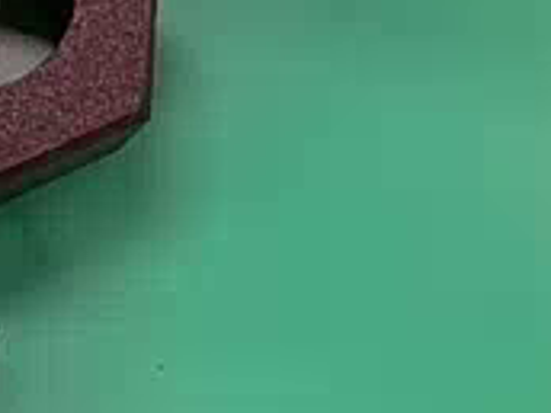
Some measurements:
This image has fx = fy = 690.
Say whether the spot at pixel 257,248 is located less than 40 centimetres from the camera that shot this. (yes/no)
yes

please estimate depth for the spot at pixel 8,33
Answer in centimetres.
around 19.0 centimetres

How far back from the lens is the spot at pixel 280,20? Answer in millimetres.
around 225 millimetres

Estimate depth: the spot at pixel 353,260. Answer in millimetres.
around 227 millimetres

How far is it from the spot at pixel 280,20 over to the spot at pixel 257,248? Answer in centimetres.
around 7.5 centimetres

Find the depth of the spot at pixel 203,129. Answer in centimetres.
around 21.3 centimetres

